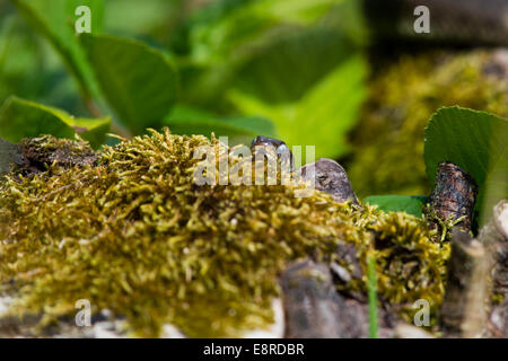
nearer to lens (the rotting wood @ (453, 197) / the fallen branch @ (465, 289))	the fallen branch
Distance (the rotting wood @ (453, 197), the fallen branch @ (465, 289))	46 millimeters
